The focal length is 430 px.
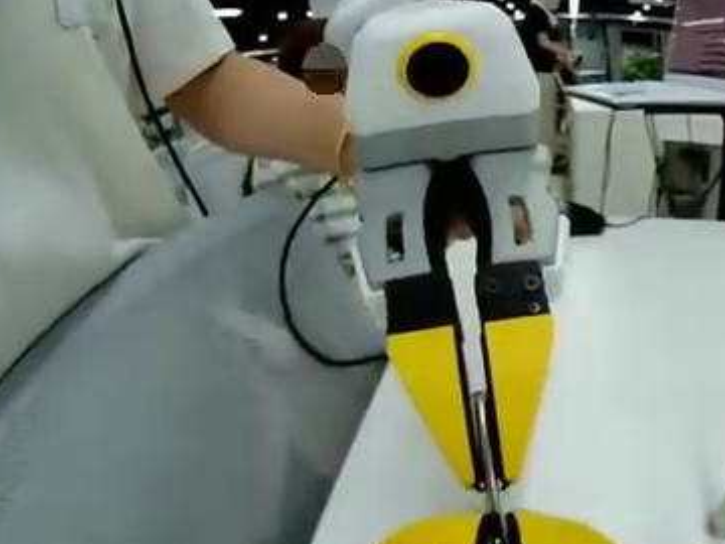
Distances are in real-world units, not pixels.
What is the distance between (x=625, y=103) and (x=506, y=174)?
463 mm

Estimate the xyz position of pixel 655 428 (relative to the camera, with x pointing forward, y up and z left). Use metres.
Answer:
(0.200, -0.093, -0.173)

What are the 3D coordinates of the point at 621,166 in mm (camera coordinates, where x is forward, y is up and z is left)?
(1713, 542, -1178)

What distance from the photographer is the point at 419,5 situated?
150 mm

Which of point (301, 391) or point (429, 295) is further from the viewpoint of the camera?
point (301, 391)

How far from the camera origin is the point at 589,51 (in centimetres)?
397.5

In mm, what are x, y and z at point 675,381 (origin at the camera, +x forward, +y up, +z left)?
(227, -72, -210)

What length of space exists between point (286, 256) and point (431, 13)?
211mm

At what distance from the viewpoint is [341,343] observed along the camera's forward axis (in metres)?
0.33

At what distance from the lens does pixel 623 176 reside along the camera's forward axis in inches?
67.92

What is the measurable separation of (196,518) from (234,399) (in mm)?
80

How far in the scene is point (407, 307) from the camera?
131 millimetres

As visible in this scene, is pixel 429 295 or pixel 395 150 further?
pixel 395 150

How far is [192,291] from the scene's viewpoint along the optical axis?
0.26m

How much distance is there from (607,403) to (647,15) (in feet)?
18.76

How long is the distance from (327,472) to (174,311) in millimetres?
162

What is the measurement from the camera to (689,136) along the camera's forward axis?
1.45 meters

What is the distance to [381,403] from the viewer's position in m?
0.29

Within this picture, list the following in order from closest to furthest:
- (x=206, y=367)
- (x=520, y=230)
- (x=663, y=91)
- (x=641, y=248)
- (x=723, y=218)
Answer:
(x=520, y=230)
(x=206, y=367)
(x=641, y=248)
(x=663, y=91)
(x=723, y=218)

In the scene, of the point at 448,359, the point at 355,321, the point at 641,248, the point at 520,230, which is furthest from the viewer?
the point at 641,248

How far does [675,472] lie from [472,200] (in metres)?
0.19

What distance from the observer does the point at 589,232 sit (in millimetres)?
459

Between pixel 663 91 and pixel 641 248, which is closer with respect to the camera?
pixel 641 248
